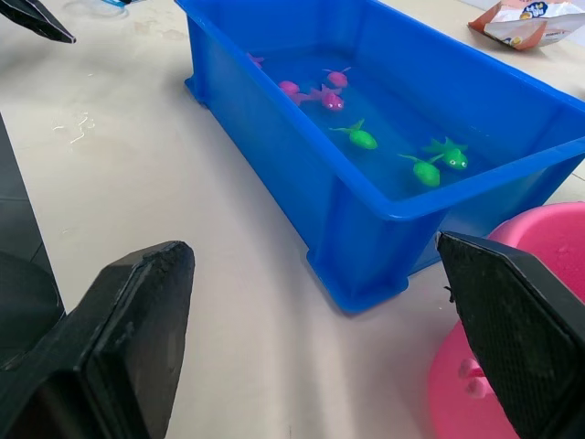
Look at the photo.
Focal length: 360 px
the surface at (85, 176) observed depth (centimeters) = 26
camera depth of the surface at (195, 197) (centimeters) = 25
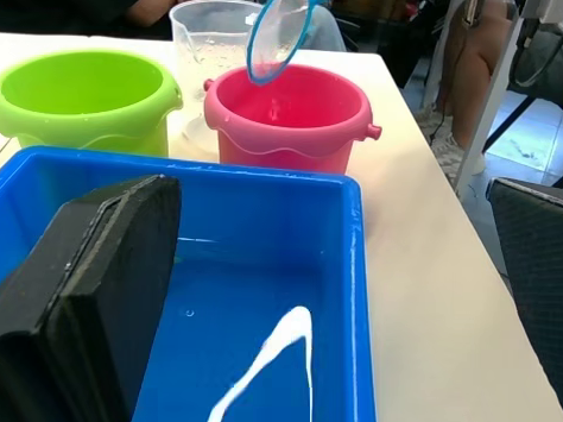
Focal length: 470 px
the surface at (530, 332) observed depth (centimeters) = 8
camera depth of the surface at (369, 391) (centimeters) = 17
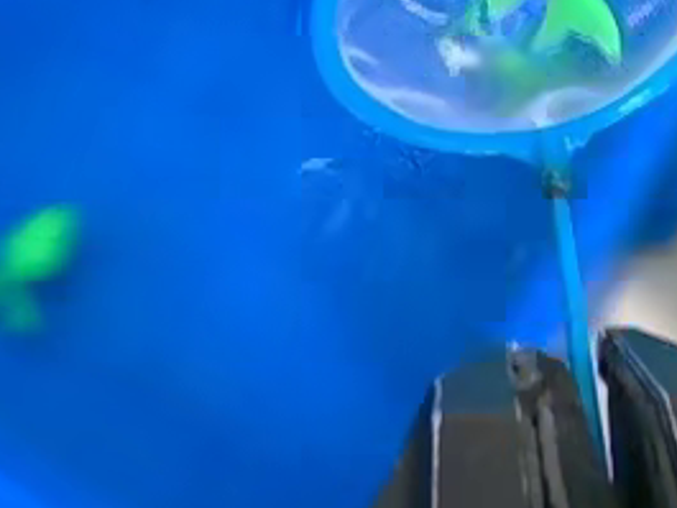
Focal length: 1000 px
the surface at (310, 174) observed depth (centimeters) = 28
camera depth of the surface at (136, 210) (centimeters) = 29
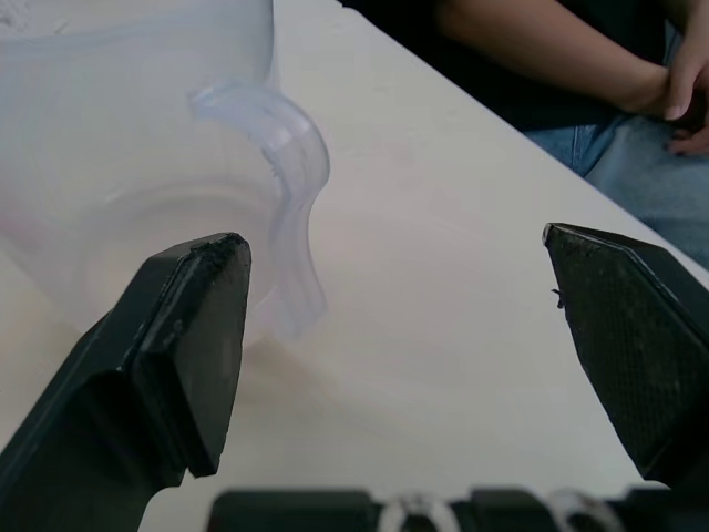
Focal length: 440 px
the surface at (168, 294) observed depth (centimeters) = 6
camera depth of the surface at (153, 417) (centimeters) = 6
